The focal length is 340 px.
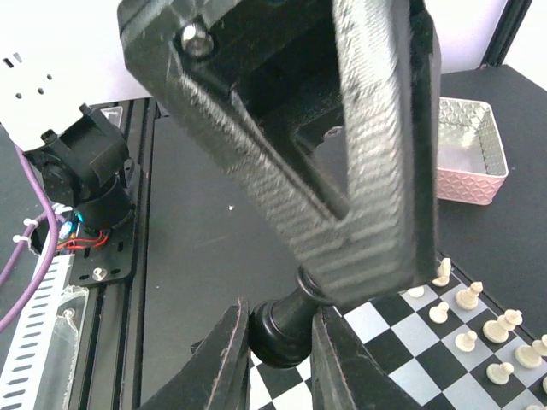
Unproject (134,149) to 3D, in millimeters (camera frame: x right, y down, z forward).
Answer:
(-223, -94, 548)

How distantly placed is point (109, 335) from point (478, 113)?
58.4 cm

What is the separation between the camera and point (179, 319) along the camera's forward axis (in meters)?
0.348

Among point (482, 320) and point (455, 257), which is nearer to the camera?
point (482, 320)

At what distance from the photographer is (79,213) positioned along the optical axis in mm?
386

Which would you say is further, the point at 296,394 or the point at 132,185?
the point at 132,185

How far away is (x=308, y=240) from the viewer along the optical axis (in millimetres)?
67

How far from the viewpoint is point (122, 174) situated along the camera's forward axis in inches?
17.83

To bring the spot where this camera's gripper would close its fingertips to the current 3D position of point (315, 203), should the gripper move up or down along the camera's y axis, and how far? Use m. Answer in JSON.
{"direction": "up", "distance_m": 0.034}

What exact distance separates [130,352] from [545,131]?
2.189ft

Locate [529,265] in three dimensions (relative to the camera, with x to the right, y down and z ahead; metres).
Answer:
(0.289, 0.066, 0.368)

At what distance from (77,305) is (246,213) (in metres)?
0.221

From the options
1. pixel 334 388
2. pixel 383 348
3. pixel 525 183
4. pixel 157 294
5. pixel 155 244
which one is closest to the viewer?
pixel 334 388

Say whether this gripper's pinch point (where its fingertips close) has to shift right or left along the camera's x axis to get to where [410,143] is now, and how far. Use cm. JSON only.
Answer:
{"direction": "right", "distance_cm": 2.3}

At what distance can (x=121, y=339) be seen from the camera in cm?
34.0

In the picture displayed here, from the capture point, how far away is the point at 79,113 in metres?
0.327

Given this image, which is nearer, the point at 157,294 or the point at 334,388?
the point at 334,388

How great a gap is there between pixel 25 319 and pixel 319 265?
0.414 metres

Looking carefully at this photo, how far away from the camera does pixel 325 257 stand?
66mm

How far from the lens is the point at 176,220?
441mm

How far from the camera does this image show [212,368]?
0.058 meters

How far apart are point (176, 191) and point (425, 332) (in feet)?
1.160

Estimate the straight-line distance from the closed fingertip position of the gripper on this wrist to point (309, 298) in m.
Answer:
0.022

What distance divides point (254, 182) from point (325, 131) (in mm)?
55

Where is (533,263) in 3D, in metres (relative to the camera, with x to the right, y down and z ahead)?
(0.295, 0.064, 0.370)

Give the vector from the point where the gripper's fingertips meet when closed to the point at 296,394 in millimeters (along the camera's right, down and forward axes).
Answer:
(19, 126, 186)

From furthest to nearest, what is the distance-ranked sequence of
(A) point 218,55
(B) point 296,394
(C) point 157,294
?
(C) point 157,294 > (B) point 296,394 > (A) point 218,55
